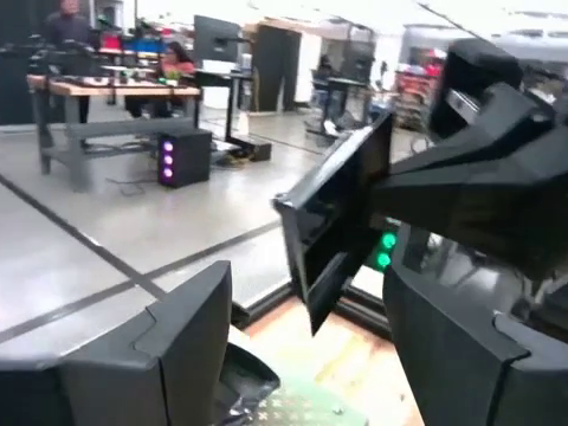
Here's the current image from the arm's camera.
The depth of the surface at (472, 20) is 486 cm.
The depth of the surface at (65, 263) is 223 cm.
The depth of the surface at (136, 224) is 283 cm.
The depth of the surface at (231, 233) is 287 cm.
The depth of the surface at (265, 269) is 245 cm.
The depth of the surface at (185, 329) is 7 cm.
